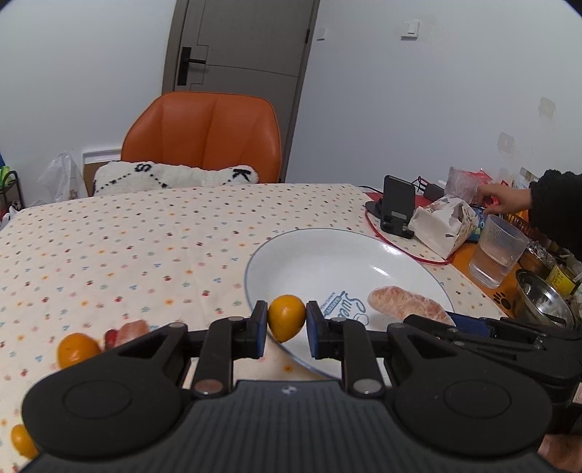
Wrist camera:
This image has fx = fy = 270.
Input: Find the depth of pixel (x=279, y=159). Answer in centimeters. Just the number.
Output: 68.4
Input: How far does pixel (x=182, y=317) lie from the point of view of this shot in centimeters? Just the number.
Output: 22.3
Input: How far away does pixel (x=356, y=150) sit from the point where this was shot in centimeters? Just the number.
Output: 127.0
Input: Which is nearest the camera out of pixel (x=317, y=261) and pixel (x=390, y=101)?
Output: pixel (x=317, y=261)
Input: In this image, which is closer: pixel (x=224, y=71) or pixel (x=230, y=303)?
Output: pixel (x=230, y=303)
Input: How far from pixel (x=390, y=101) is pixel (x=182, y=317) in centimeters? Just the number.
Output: 118.8
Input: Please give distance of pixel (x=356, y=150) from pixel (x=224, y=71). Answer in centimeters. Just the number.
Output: 91.8
